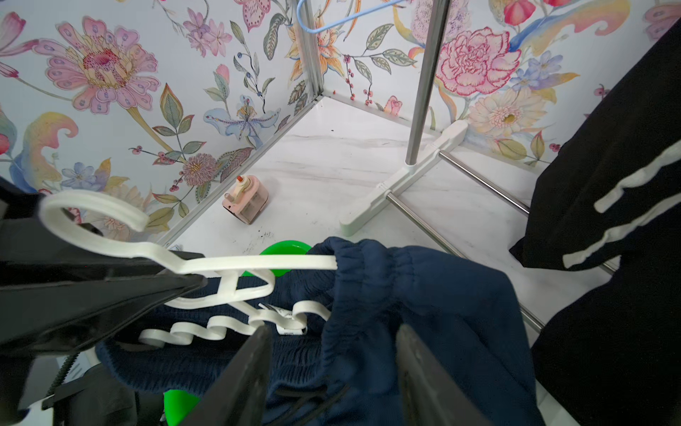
Query: how far should the hand go to the side and up or down to be in front of the navy waistband at 369,273
Result: 18 mm to the right, 2 mm up
Query: gripper pushed 20 mm where it points... still short of the navy waistband at 369,273? (Y/N)
Result: Y
